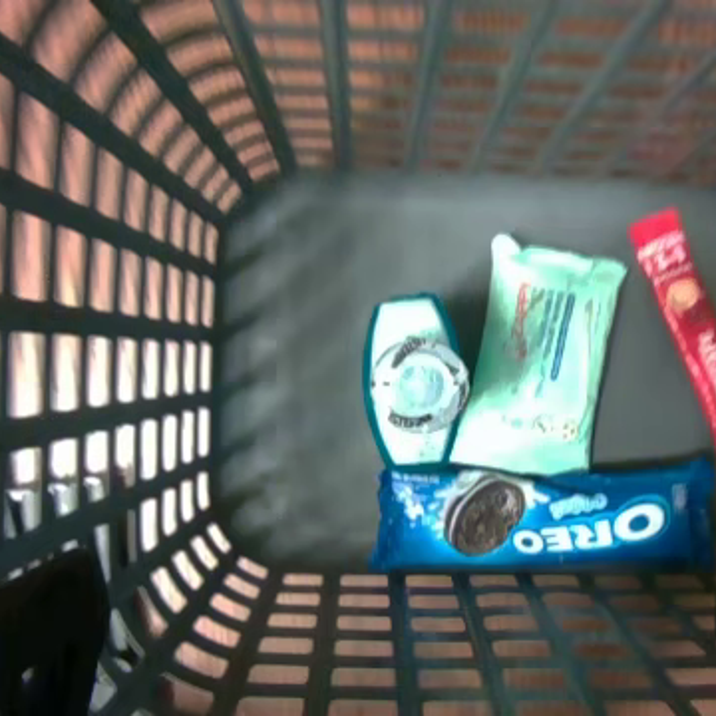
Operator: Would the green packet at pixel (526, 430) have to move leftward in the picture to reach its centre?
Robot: yes
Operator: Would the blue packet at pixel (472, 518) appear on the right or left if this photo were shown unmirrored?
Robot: right
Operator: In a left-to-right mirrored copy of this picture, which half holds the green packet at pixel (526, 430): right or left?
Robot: left
